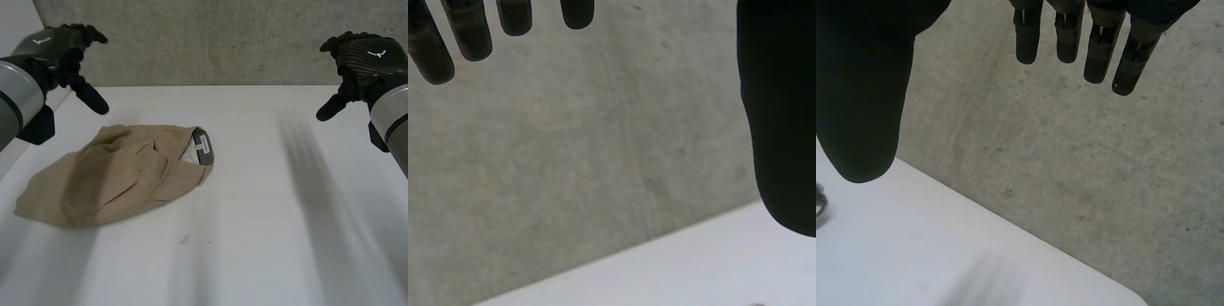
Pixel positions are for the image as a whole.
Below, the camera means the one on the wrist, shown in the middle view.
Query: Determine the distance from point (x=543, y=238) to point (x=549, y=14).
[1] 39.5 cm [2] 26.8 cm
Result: [1]
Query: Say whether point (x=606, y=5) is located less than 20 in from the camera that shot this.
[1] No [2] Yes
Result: [1]
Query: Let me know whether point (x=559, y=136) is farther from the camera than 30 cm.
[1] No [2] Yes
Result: [2]
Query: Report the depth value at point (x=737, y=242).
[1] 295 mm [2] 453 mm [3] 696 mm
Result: [3]
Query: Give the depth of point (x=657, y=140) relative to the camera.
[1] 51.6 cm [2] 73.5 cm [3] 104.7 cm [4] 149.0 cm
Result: [2]
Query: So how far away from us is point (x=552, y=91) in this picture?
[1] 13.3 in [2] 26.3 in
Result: [2]
